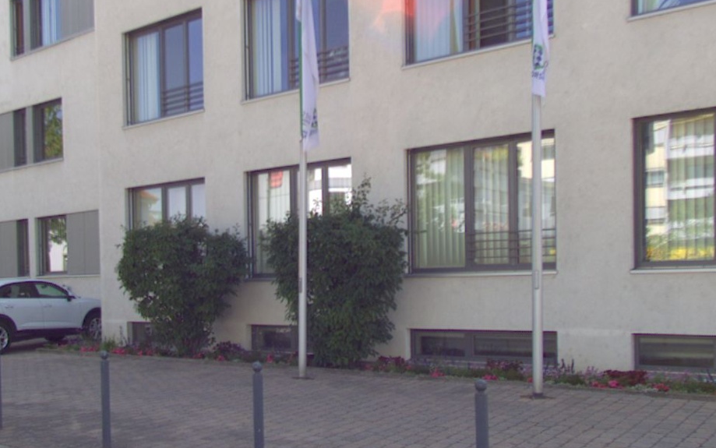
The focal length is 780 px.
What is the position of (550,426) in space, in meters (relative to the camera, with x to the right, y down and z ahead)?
(1.80, 1.87, 7.56)

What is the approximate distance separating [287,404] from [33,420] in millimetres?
2941

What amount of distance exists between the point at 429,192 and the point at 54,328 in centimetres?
893

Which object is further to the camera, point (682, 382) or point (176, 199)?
point (176, 199)

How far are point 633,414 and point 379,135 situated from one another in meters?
6.32

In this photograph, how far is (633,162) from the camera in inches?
429

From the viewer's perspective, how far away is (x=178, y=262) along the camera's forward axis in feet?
42.2

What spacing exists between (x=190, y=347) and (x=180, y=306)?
0.99m

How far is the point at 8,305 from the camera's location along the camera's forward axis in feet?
50.9

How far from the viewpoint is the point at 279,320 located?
45.5 feet

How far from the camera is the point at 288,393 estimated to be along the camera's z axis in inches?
393

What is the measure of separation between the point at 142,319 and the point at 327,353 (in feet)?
12.6

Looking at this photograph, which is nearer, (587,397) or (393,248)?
(587,397)

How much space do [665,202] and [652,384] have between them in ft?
8.52

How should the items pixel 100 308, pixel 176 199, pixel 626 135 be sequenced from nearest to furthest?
1. pixel 626 135
2. pixel 176 199
3. pixel 100 308

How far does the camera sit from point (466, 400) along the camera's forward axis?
356 inches

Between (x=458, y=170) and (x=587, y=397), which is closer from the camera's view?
(x=587, y=397)

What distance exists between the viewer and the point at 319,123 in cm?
1113

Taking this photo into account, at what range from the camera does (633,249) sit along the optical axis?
10.8m

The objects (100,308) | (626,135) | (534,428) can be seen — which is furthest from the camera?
(100,308)

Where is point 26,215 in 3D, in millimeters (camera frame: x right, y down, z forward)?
(-9889, -289, 22287)

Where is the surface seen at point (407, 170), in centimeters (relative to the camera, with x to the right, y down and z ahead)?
(76, -82, 1276)

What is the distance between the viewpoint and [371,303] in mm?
11597
